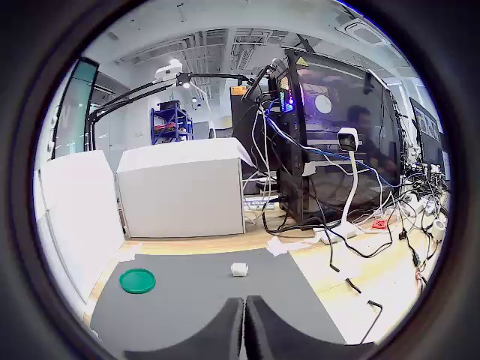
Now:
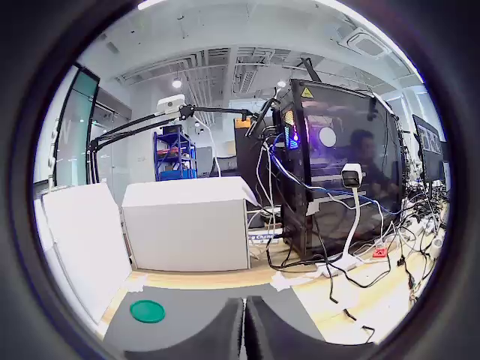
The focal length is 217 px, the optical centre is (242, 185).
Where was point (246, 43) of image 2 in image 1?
[244, 25]
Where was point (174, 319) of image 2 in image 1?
[165, 287]
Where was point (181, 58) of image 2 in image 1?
[180, 39]
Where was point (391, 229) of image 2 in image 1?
[390, 201]
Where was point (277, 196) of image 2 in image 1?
[273, 161]
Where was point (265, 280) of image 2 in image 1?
[261, 244]
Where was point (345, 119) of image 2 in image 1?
[340, 91]
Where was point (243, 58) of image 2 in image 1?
[241, 37]
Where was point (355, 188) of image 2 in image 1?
[351, 152]
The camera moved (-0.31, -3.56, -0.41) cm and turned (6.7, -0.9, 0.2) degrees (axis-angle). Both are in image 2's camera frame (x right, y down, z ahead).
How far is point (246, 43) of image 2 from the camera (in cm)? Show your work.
In image 1: (244, 25)
Lens distortion: too large to triangulate
Depth: about 239.0 cm
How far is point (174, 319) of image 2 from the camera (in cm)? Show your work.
In image 1: (165, 287)
Lens distortion: too large to triangulate
Depth: about 29.3 cm
